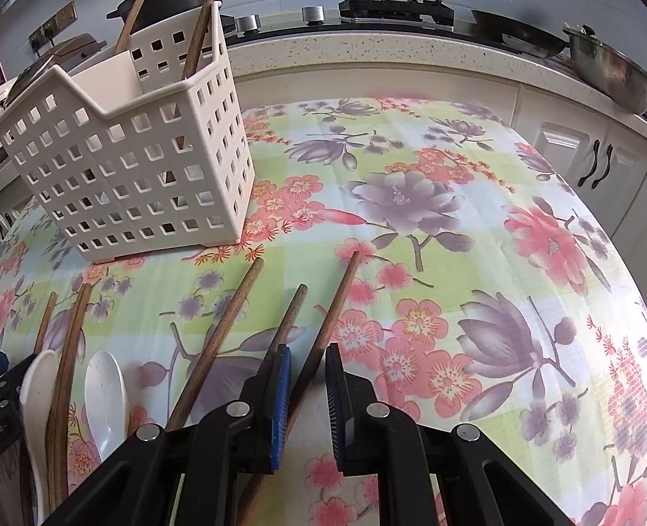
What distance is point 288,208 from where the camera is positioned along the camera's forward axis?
20.3cm

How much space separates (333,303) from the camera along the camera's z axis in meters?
0.150

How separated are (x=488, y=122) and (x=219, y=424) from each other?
411mm

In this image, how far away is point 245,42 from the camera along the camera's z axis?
1.055ft

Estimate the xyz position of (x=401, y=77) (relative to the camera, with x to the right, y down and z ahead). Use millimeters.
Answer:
(107, -250, 325)

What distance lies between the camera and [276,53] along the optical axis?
0.282m

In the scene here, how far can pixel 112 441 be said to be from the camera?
9.5 cm

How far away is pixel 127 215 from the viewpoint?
0.151m

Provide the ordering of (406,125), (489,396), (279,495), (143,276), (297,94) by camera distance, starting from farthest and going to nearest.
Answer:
1. (297,94)
2. (406,125)
3. (143,276)
4. (489,396)
5. (279,495)

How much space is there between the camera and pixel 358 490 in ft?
0.299

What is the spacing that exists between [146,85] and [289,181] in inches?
5.44

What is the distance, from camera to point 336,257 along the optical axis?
0.171 m

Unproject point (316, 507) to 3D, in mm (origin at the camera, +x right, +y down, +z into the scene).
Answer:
(-1, 98, 87)

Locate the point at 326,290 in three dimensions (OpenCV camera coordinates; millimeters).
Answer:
(1, 15, 156)

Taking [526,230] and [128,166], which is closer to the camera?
[128,166]

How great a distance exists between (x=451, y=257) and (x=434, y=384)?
0.262 feet

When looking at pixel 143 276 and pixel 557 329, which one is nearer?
pixel 557 329

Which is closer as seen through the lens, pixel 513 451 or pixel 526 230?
pixel 513 451

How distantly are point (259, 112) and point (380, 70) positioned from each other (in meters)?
0.168

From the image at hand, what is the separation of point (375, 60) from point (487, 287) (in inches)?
11.98

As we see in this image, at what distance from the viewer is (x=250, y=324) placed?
0.145 meters

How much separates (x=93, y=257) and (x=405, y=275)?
229 mm

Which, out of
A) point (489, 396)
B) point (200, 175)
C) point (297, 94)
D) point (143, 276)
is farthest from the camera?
point (297, 94)
